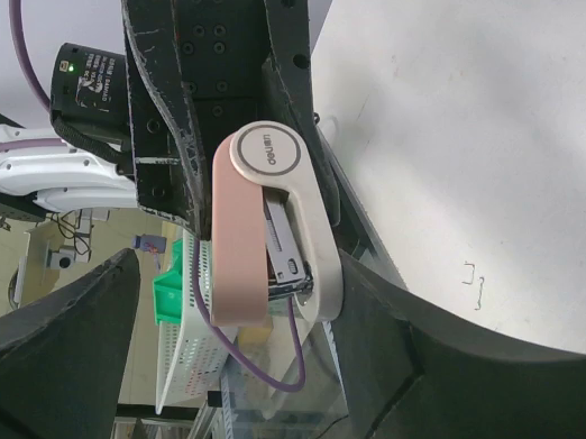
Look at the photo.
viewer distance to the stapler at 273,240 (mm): 129
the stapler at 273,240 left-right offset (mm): 12 to the right
